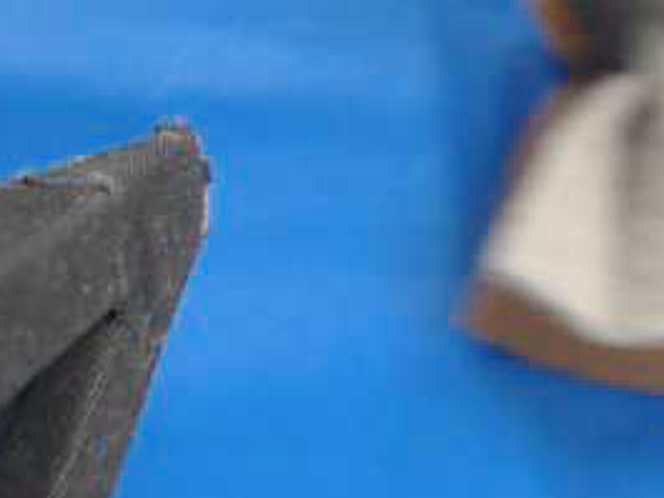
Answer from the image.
camera range to the surface at (387, 131) - 38 centimetres
range to the surface at (281, 121) - 39 centimetres
additional distance the surface at (627, 461) beyond the surface at (66, 339) - 21 centimetres
